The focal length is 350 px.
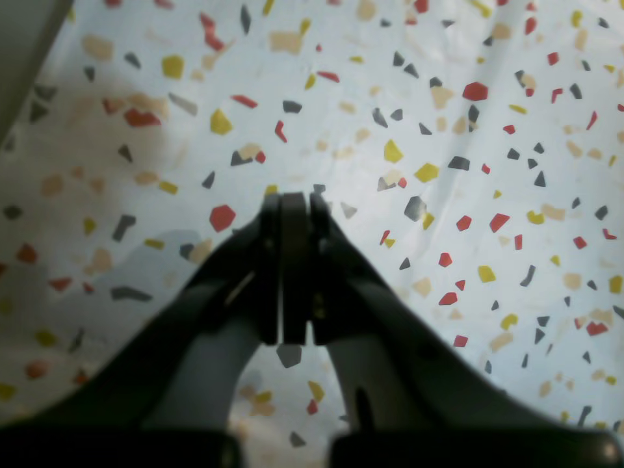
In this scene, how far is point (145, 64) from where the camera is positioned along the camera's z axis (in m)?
0.175

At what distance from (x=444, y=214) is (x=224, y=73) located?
0.150 meters

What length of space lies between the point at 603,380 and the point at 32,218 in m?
0.356

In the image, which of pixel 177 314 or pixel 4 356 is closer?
pixel 177 314

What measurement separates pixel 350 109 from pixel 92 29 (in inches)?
5.43

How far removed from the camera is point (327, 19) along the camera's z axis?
20.4cm

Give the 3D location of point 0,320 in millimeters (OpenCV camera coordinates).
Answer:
(-146, 41, 156)

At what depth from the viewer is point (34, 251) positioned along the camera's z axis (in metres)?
0.160

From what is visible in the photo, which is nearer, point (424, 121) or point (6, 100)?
point (6, 100)

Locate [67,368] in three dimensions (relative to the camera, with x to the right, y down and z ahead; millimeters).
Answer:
(-120, 66, 164)

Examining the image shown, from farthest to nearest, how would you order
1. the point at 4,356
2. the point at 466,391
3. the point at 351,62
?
the point at 351,62, the point at 4,356, the point at 466,391

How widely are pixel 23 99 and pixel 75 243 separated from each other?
0.237 feet

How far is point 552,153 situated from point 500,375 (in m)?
0.146

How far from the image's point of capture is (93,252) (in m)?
0.170

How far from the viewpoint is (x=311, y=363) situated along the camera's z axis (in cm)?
19.8

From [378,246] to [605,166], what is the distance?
0.563 feet

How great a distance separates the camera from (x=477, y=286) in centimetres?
22.4

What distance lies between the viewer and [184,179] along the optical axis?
7.23 inches

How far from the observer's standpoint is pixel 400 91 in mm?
214

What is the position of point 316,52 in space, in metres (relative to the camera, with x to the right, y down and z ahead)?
(0.002, -0.103, 0.202)

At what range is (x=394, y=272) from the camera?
0.211 meters

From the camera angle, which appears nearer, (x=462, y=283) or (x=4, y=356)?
(x=4, y=356)

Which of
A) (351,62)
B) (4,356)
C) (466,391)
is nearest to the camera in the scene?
(466,391)
